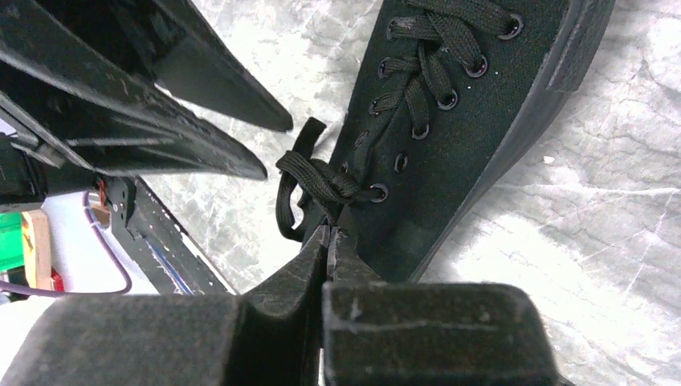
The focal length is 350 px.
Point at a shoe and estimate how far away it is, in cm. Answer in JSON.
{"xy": [476, 63], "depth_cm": 13.2}
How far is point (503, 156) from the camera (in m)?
0.15
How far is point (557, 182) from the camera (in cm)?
16.0
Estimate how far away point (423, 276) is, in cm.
21.2
